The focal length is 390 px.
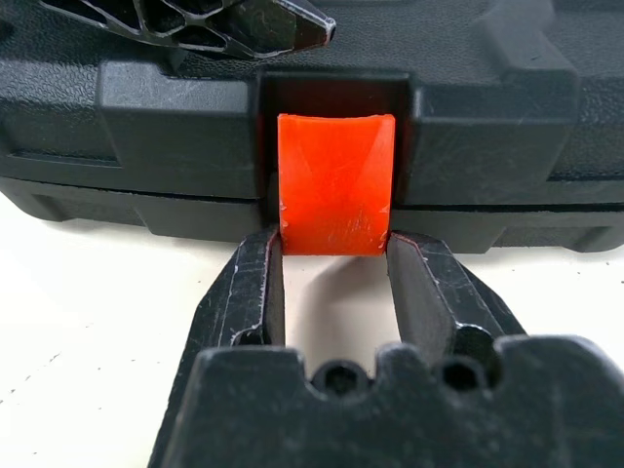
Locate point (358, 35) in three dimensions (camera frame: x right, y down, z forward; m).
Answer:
(0.014, -0.054, 0.105)

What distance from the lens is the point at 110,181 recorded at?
10.8 centimetres

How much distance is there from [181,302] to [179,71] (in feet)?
0.227

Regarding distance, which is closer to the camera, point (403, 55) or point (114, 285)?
point (403, 55)

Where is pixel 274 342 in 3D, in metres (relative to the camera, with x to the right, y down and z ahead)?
(-0.006, 0.020, 0.069)

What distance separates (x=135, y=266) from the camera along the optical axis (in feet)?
0.428

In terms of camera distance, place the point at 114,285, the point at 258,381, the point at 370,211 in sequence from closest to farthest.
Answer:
the point at 258,381 < the point at 370,211 < the point at 114,285

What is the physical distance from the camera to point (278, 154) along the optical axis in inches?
3.91

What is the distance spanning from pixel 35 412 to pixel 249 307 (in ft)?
0.258

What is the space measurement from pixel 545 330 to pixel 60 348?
0.149 metres

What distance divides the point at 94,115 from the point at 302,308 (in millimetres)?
80

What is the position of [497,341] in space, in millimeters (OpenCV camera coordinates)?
(30, 17, 60)

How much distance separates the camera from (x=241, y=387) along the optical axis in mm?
55

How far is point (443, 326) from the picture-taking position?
0.226 ft

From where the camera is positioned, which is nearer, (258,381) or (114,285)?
(258,381)

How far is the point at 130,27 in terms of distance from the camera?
0.082m

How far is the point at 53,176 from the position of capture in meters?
0.109

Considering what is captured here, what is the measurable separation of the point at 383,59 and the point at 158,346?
102 millimetres

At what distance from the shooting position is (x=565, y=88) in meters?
0.090

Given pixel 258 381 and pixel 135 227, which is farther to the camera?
pixel 135 227

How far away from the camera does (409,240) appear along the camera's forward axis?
3.87 inches

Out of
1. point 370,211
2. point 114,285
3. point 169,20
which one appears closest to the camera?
point 169,20

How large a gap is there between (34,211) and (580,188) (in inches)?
6.71
